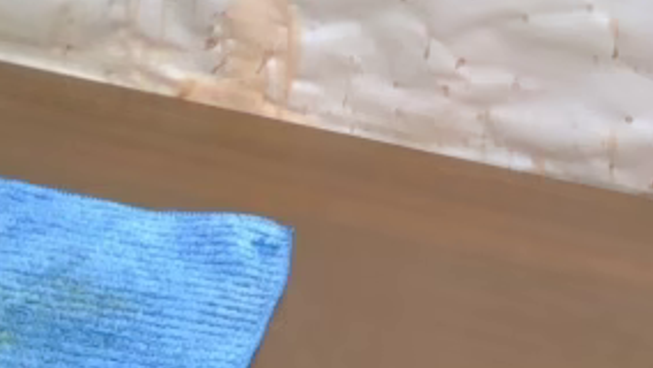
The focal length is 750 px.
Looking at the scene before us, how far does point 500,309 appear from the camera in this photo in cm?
43.0

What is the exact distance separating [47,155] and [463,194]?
0.942ft

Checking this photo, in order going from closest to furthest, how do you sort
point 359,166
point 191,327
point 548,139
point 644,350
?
point 191,327 → point 644,350 → point 359,166 → point 548,139

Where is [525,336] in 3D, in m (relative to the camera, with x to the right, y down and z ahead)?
(0.113, 0.087, 0.410)

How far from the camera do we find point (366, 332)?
1.292ft

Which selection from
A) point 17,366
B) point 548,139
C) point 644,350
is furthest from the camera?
point 548,139

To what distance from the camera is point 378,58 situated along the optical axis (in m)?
0.600

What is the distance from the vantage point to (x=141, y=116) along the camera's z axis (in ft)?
1.919

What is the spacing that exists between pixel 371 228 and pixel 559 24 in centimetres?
23.0

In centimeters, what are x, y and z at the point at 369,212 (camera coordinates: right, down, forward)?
(3.0, 2.0, 50.9)

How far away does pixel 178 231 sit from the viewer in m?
0.444

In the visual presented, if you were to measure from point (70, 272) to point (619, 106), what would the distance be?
42.8cm

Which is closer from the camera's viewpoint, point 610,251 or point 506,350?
point 506,350

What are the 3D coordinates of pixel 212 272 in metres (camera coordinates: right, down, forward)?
(-0.060, 0.049, 0.414)

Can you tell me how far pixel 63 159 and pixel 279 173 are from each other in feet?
0.457

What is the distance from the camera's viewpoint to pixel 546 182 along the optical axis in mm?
599

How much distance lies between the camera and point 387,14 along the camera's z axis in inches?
23.08

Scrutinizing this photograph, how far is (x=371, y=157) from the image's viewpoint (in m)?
0.585

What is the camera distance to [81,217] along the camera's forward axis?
44.4cm

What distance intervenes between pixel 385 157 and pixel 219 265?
0.687ft

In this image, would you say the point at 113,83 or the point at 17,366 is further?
the point at 113,83

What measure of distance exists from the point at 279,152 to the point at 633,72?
0.938ft
